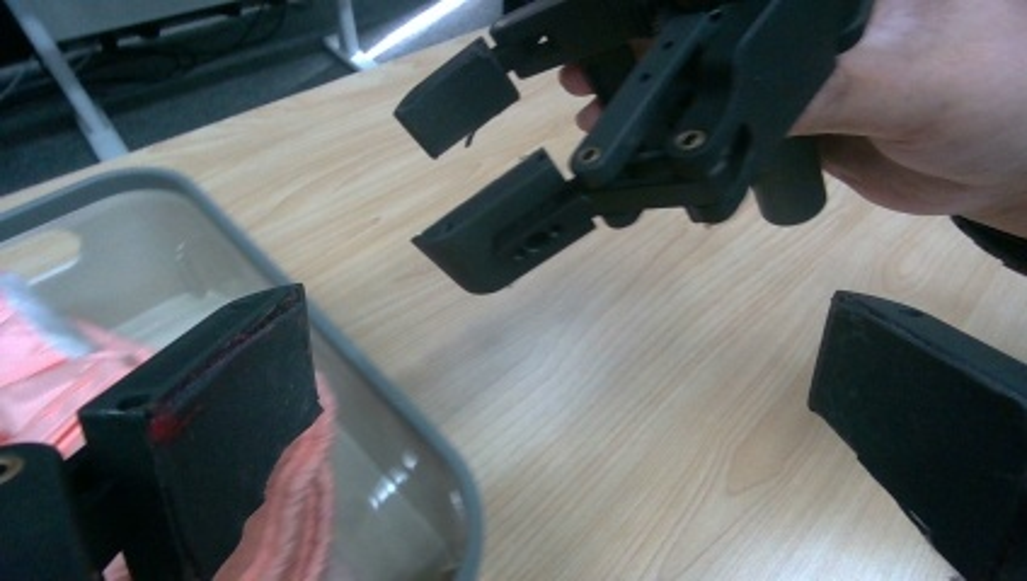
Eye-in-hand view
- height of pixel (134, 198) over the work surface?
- Its height is 7.8 cm.
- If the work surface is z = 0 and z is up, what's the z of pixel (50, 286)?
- Its height is 4.9 cm.
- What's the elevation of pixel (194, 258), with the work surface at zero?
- It's 3.4 cm up.
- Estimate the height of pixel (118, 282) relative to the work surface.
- Its height is 3.3 cm.
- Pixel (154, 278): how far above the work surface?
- It's 2.7 cm up.
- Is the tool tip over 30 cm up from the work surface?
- no
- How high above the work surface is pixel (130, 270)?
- Its height is 3.8 cm.
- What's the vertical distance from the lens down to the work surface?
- The camera is at 25.9 cm.
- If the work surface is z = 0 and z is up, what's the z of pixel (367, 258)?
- Its height is 0.0 cm.
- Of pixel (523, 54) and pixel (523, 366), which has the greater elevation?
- It's pixel (523, 54).
